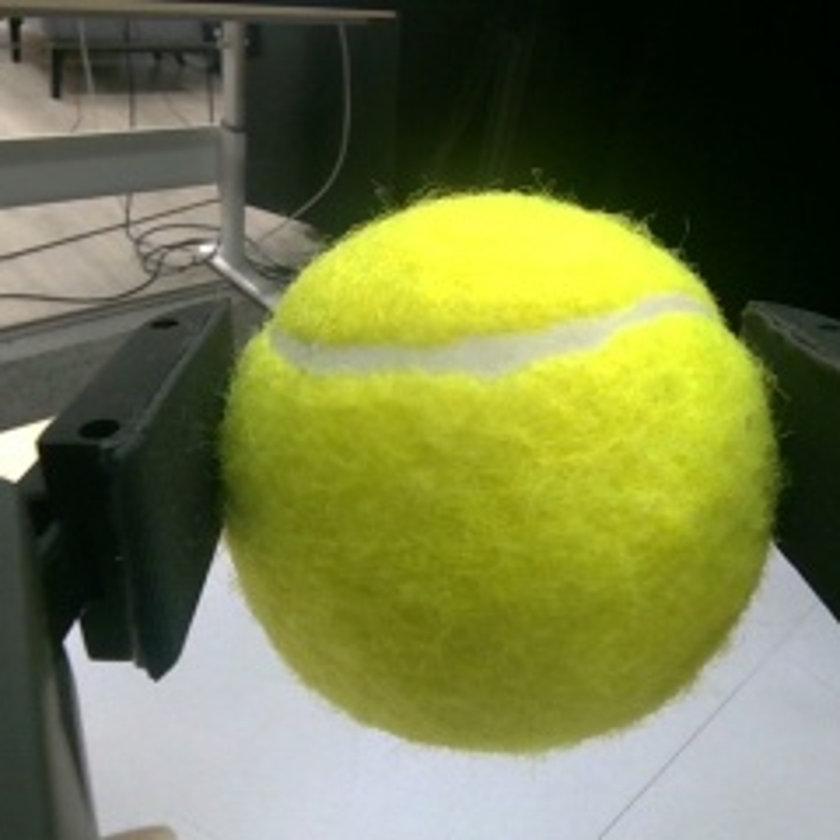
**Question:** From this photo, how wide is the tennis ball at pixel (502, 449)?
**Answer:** About 5.3 centimetres.

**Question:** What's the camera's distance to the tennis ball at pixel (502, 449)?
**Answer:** About 5.8 centimetres.

